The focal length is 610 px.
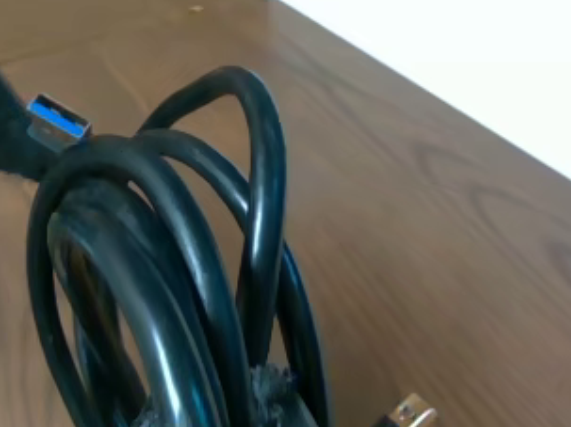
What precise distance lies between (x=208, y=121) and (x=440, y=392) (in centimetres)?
45.7

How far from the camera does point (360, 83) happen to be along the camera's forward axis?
0.87 m

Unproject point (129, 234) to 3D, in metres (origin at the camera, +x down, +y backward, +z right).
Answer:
(0.003, -0.083, -0.022)

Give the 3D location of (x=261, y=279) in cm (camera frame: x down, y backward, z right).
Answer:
(0.9, -8.8, -0.4)

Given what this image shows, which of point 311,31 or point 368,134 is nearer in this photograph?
point 368,134

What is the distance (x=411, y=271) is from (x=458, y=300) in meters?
0.05

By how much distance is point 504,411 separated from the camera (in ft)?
1.62

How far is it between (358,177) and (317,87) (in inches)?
8.23

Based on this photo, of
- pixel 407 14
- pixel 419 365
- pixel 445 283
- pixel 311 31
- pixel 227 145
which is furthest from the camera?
pixel 311 31

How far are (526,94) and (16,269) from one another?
594mm

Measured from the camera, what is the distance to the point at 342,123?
796 millimetres

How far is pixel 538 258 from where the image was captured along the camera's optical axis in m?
0.62

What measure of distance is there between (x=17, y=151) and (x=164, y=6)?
0.93 meters

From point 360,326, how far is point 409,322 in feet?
0.14

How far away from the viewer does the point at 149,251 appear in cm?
8.1

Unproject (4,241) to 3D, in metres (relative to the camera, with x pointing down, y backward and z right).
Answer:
(0.031, -0.627, -0.302)

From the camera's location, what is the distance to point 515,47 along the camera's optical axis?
72.0 cm

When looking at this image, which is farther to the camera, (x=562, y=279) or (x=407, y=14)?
(x=407, y=14)

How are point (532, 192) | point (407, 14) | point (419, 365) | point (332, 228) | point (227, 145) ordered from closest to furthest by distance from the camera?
point (419, 365), point (332, 228), point (532, 192), point (227, 145), point (407, 14)

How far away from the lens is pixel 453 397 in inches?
19.76

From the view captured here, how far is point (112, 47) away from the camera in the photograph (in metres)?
0.97

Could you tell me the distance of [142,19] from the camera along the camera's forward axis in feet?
3.35

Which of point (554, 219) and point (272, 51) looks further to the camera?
point (272, 51)
